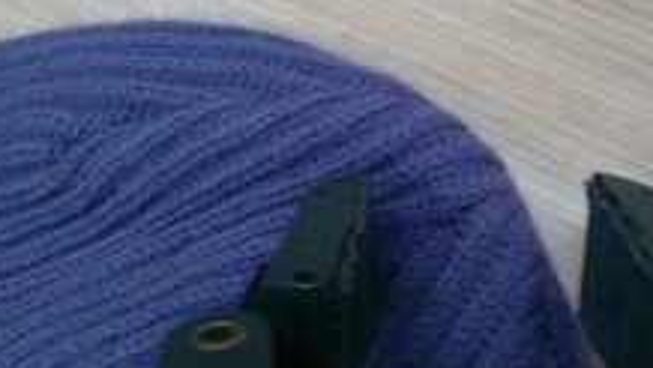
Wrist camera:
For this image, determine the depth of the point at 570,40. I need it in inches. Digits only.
5.1
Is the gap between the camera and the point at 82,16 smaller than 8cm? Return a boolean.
False
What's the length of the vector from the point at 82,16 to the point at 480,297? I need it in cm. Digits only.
12.2
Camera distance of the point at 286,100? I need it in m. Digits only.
0.124
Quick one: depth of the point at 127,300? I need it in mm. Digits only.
115
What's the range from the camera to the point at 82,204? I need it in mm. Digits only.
128
